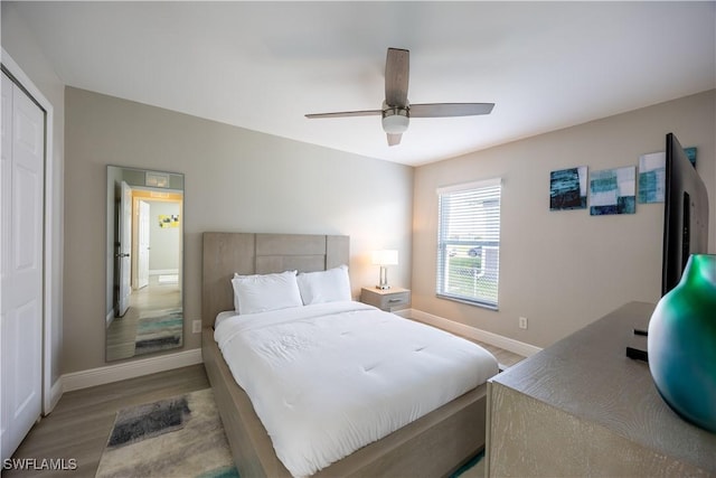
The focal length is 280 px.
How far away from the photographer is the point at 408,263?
456cm

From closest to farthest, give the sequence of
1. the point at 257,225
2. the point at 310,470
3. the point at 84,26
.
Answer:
the point at 310,470
the point at 84,26
the point at 257,225

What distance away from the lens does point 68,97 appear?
2.23 metres

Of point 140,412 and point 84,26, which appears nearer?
point 84,26

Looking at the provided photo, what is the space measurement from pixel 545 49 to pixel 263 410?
2.58 m

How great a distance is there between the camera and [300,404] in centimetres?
126

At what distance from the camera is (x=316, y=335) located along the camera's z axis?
2.05 m

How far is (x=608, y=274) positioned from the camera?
2592 millimetres

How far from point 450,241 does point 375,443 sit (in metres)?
3.19

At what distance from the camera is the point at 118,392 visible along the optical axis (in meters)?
2.26

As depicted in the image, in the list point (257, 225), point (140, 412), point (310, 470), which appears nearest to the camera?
point (310, 470)

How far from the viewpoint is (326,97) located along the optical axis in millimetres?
2350

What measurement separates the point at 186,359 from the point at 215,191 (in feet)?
5.47

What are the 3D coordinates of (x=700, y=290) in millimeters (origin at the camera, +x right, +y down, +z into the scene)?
(650, 98, 535)

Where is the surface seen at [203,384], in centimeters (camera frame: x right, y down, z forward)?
(-132, 124, 241)

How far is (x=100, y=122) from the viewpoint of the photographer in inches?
92.7

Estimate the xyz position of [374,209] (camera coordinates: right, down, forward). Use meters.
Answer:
(0.24, -0.42, 4.12)

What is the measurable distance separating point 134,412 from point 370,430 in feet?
6.07

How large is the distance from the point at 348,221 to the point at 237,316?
1903 mm

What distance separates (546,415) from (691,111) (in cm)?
303

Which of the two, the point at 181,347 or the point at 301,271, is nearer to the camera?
the point at 181,347

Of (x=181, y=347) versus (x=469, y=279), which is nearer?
(x=181, y=347)

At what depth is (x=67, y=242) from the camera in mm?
2234
